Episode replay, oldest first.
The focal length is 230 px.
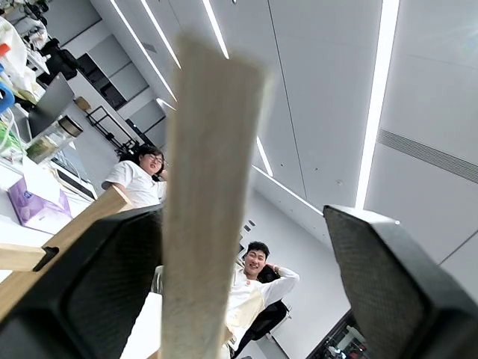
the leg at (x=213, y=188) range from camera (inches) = 3
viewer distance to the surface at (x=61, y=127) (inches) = 26
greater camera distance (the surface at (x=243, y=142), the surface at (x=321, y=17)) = surface at (x=321, y=17)
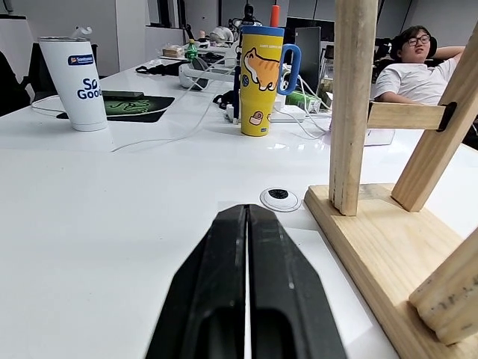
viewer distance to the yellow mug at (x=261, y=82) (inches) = 18
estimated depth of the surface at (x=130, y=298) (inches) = 7
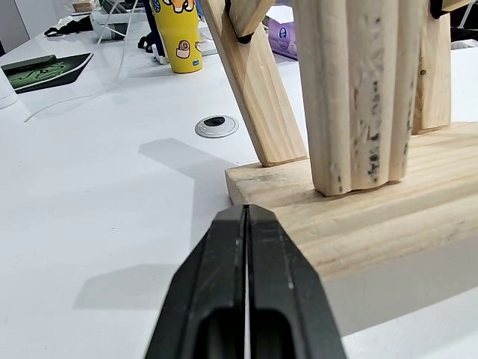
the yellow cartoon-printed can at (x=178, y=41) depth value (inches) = 17
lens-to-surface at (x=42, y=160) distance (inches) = 10
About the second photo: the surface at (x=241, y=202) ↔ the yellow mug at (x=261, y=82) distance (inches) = 11
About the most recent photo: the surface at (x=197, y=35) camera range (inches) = 18
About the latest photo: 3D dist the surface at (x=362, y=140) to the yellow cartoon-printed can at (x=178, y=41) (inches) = 18
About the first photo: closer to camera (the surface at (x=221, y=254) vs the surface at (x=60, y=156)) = surface at (x=221, y=254)
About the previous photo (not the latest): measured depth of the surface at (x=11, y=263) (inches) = 8
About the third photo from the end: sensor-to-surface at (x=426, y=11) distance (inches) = 52
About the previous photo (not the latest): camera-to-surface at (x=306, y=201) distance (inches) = 12
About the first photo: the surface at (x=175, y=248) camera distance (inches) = 3
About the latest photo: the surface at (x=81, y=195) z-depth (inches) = 9
